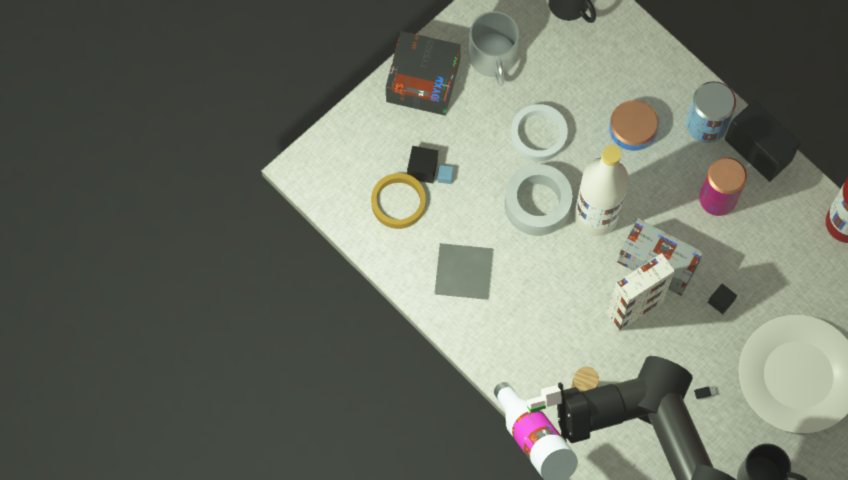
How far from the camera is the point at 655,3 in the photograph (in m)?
4.462

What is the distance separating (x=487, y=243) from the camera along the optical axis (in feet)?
11.529

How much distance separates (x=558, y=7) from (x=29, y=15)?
4.563 ft

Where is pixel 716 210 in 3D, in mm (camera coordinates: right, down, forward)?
(504, -51, 3501)

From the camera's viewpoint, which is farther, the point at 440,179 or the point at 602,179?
the point at 440,179

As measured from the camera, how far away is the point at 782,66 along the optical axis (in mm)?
4415

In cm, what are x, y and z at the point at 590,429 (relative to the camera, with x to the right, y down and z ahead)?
(25.5, 29.1, 311.5)

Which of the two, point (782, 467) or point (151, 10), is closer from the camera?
point (782, 467)

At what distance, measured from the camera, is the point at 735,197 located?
135.75 inches

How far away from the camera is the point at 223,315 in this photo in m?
4.236

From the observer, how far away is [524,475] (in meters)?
4.129

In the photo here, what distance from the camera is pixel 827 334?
3450mm

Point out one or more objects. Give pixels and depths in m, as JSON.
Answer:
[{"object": "can", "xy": [722, 186], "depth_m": 3.418}]

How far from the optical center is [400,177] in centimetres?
352.7

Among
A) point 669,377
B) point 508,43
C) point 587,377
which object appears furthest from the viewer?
point 508,43

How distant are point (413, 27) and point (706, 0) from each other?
64.7 centimetres

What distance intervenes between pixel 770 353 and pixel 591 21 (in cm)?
66.5

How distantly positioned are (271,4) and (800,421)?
1.651 meters
